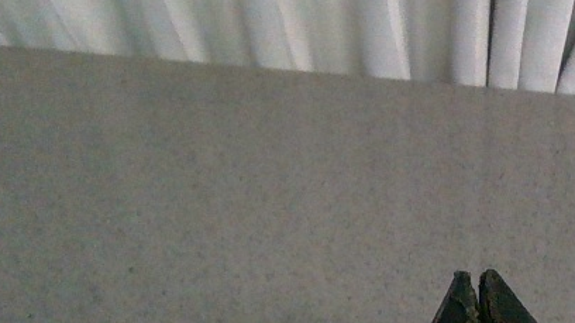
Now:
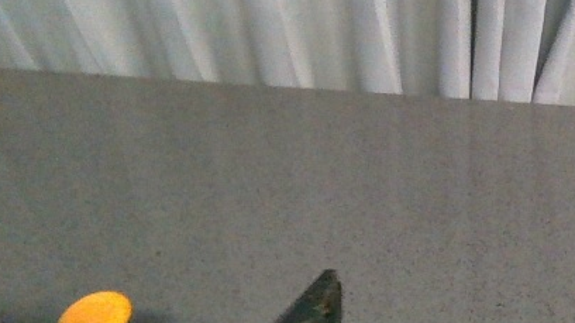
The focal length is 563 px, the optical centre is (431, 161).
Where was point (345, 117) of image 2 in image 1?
[348, 107]
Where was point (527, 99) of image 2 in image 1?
[551, 88]
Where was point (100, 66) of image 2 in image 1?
[76, 43]
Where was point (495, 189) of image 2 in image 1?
[518, 197]
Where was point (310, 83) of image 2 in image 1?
[308, 66]
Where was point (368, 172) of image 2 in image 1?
[373, 174]
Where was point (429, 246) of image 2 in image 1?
[444, 266]
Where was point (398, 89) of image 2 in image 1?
[406, 74]
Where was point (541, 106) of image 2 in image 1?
[567, 97]
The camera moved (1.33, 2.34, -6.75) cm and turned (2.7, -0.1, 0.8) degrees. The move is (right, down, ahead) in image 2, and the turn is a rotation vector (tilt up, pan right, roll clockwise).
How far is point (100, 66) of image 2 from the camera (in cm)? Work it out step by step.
In image 1: (76, 43)
Lens distortion: small
With the camera's turn undone = (76, 43) rotated by (-2.7, 0.1, -0.8) degrees = (79, 75)
Shift in x = 79 - 100 = -21 px
Pixels from centre = 79 - 431 = -352 px
Depth = (focal length × move right - pixels from centre × move ahead) / shift = (563 × 1.33 - (-352) × (-6.75)) / (-21) = (748.79 - 2376) / (-21) = -1627.21 / (-21) = 77.5 cm
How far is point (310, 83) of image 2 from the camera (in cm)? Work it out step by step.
In image 1: (308, 66)
Lens distortion: small
With the camera's turn undone = (308, 66) rotated by (-2.7, 0.1, -0.8) degrees = (309, 95)
Shift in y = 95 - 83 = 12 px
Pixels from centre = 95 - 161 = -66 px
Depth = (focal length × move down - pixels from centre × move ahead) / shift = (563 × 2.34 - (-66) × (-6.75)) / 12 = (1317.42 - 445.5) / 12 = 871.92 / 12 = 72.7 cm
